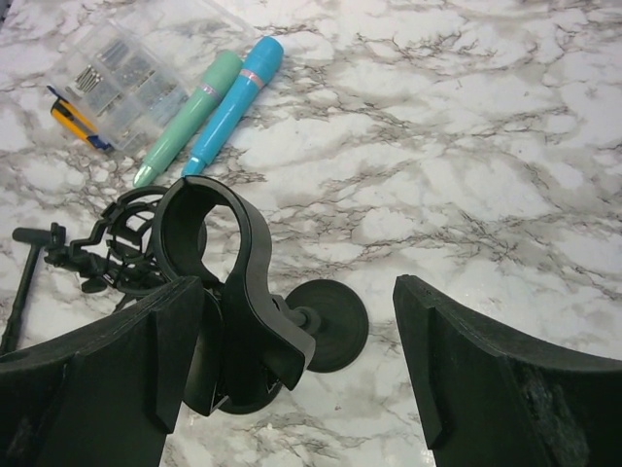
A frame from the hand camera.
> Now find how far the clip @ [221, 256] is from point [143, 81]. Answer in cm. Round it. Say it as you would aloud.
Thirty-two centimetres.
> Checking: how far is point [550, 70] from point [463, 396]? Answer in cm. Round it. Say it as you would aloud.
Fifty-seven centimetres.
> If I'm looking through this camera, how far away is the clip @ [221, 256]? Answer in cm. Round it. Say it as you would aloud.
Fifty-one centimetres.
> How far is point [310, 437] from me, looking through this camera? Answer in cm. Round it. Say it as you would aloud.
Forty-four centimetres.
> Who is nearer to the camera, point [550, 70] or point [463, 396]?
Point [463, 396].
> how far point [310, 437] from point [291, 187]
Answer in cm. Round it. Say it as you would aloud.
Thirty-one centimetres.
